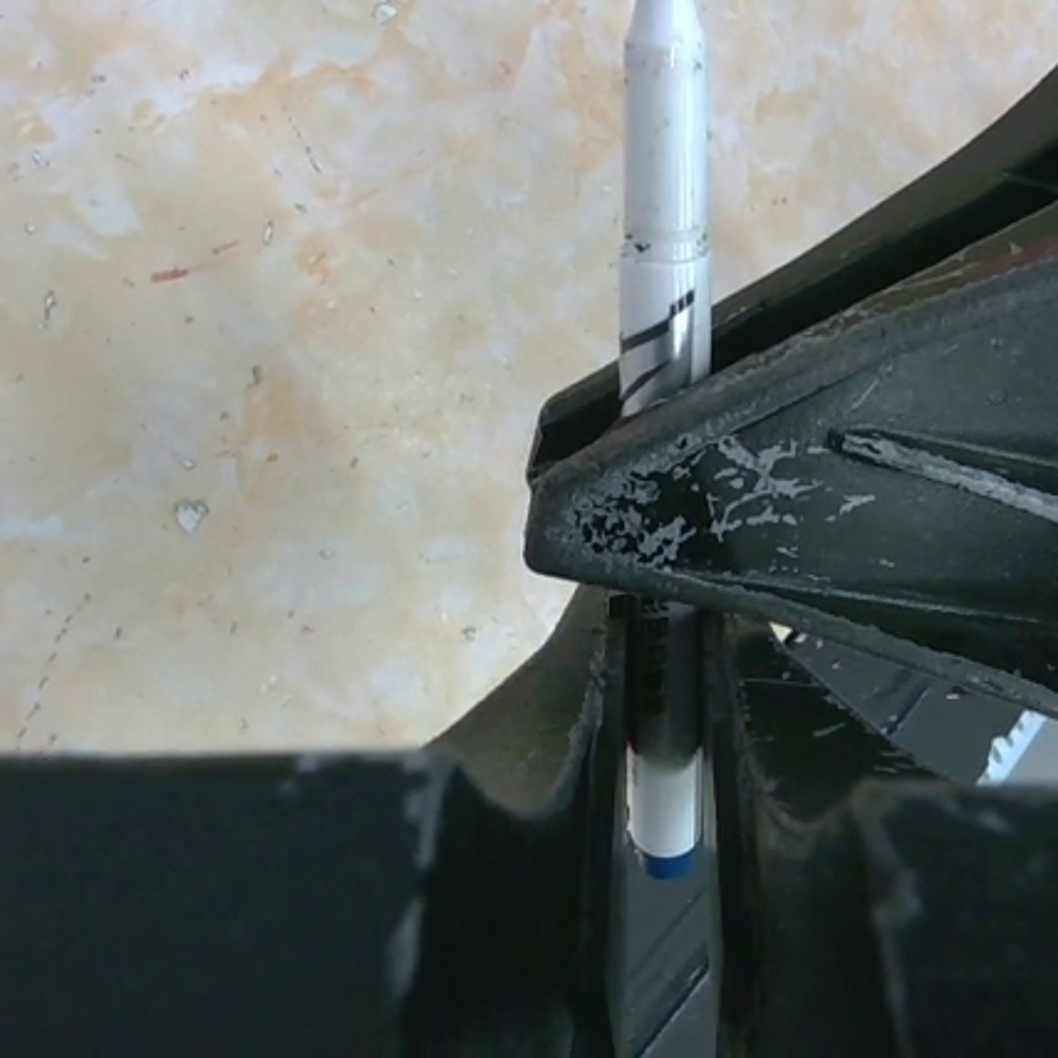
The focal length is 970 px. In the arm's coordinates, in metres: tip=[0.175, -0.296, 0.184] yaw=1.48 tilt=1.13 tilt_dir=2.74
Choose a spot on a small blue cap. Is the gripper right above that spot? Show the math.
Small blue cap: at (662, 865)
Spot straight below the gripper: (673, 589)
Offset right in the image ≈ -0.004 m
Offset up in the image ≈ -0.040 m
Image right, in the arm's axes = (cos(yaw), sin(yaw)) = (cos(1.48), sin(1.48)) = (0.091, 0.996)
Image up, in the arm's axes = (-sin(yaw), cos(yaw)) = (-0.996, 0.091)
Move = offset right × image right + offset up × image up = -0.004 × (0.091, 0.996) + (-0.040) × (-0.996, 0.091) = (0.039, -0.008) m
Goal = tip + move = (0.175, -0.296) + (0.039, -0.008) = (0.214, -0.304) m
Distance to move = √(0.039² + (-0.008)²) = 0.040 m
Lined up (within 0.02 m)? 0.040 ≥ 0.02, so no
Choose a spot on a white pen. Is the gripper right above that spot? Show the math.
White pen: at (662, 251)
Spot straight below the gripper: (673, 589)
Offset right in the image ≈ -0.031 m
Offset up in the image ≈ 0.030 m
Image right, in the arm's axes = (cos(yaw), sin(yaw)) = (cos(1.48), sin(1.48)) = (0.091, 0.996)
Image up, in the arm's axes = (-sin(yaw), cos(yaw)) = (-0.996, 0.091)
Move = offset right × image right + offset up × image up = -0.031 × (0.091, 0.996) + 0.030 × (-0.996, 0.091) = (-0.033, -0.028) m
Goal = tip + move = (0.175, -0.296) + (-0.033, -0.028) = (0.142, -0.324) m
Distance to move = √((-0.033)² + (-0.028)²) = 0.043 m
Lined up (within 0.02 m)? 0.043 ≥ 0.02, so no
